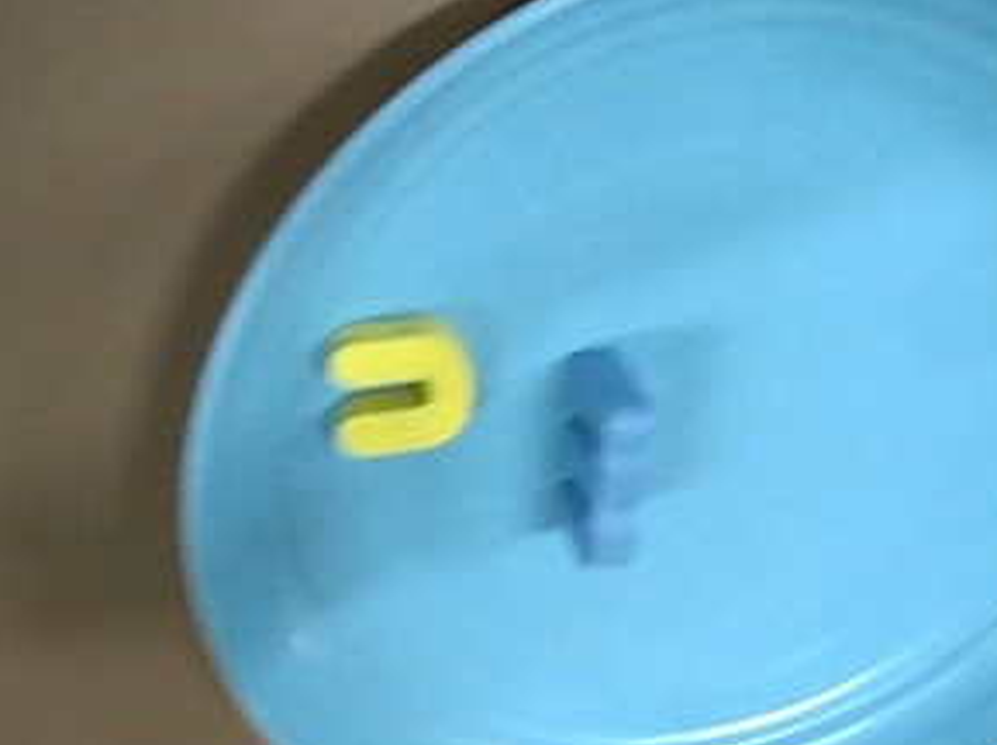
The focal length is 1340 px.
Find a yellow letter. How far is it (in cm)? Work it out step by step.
Location: (395, 391)
Edges: (341, 393), (475, 379)
Apparent span = sqrt((475 - 341)^2 + (393 - 379)^2) = 135 px
True span: about 2.4 cm
Distance from the camera = focal length * true span / apparent span = 1340 * 2.4 / 135 = 23.8 cm
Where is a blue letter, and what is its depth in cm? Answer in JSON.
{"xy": [601, 453], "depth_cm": 24.0}
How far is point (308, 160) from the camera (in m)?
0.222
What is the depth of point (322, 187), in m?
0.197
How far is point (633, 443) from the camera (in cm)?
23.7
